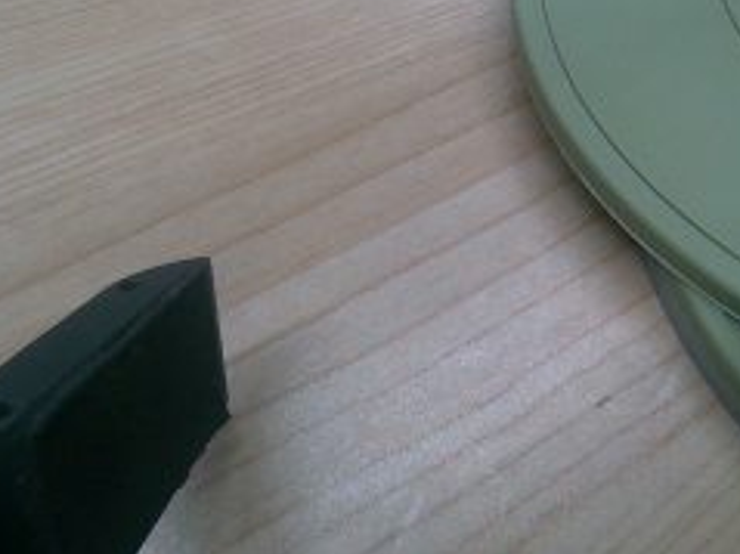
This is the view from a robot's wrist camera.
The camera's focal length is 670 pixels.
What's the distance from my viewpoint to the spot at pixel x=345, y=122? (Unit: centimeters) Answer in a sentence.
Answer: The spot at pixel x=345, y=122 appears at a camera distance of 13.1 centimeters.
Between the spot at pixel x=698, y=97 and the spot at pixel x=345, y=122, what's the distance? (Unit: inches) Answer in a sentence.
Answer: The direct distance between the spot at pixel x=698, y=97 and the spot at pixel x=345, y=122 works out to 2.6 inches.
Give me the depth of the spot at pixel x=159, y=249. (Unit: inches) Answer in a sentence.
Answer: Measured from the camera, the spot at pixel x=159, y=249 is 4.8 inches away.
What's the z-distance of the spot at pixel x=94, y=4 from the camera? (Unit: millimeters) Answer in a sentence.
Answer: Measured from the camera, the spot at pixel x=94, y=4 is 149 millimeters away.
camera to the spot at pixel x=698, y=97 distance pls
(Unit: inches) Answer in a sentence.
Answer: From the viewpoint of this photo, the spot at pixel x=698, y=97 is 4.2 inches away.
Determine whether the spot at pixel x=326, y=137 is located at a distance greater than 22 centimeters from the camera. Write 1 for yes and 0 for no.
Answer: 0
